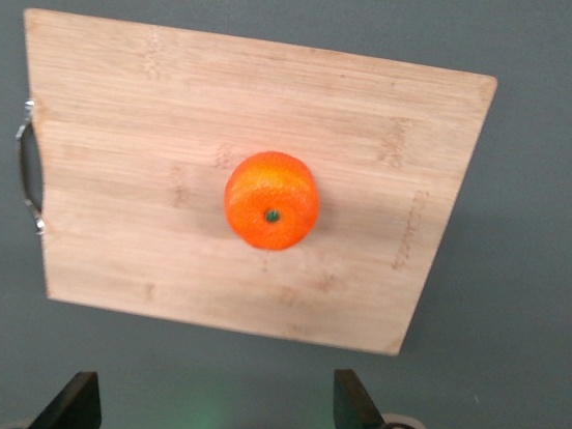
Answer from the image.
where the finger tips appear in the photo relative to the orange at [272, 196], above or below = below
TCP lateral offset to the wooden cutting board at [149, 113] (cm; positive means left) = +6.0
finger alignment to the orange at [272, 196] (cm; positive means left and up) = [-2.9, +8.5]
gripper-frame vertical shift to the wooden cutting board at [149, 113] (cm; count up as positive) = +14.8
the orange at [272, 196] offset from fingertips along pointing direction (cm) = 10.5
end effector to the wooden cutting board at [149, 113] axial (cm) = 14.9
